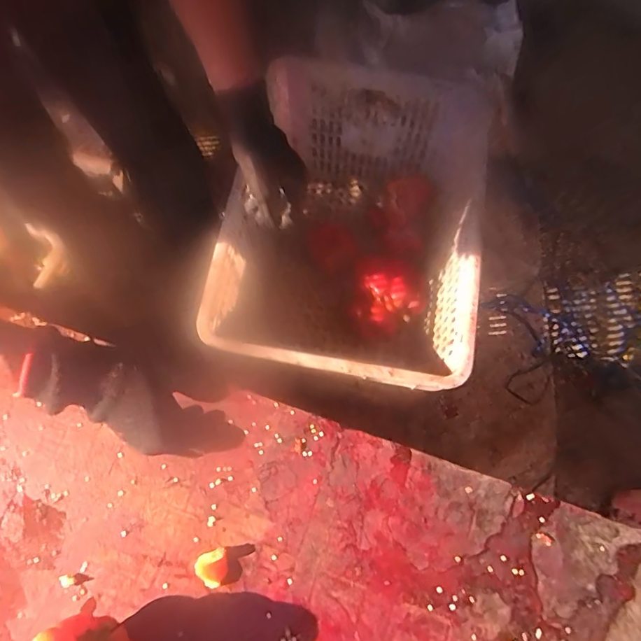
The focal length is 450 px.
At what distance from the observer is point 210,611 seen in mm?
416

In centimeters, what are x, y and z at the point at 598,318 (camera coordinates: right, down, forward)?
(58.9, -0.4, 94.3)

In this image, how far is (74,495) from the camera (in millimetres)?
450

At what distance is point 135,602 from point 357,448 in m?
0.252

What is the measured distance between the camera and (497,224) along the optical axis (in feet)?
3.147

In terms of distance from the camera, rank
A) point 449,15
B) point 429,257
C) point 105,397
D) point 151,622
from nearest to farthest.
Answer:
point 105,397
point 151,622
point 429,257
point 449,15

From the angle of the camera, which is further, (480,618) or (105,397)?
(480,618)

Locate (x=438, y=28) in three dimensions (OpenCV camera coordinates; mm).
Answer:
(319, -790, 1205)

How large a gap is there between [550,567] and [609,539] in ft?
0.217

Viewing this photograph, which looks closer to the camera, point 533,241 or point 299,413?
point 299,413

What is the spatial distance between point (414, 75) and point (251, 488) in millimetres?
671

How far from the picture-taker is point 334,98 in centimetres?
79.1

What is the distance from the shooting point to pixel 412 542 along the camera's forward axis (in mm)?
434

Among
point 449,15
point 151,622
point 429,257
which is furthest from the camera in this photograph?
point 449,15

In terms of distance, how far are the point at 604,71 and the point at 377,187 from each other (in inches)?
30.79

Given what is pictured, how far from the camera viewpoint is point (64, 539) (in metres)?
0.434

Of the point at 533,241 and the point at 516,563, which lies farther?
the point at 533,241

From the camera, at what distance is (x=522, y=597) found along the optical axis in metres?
0.417

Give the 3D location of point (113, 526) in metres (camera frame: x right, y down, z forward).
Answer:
(-0.204, 0.203, 0.439)

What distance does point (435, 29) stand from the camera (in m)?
1.210

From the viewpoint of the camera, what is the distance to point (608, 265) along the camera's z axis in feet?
3.331

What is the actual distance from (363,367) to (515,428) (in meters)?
0.413

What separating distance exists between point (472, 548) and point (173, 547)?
0.951 ft
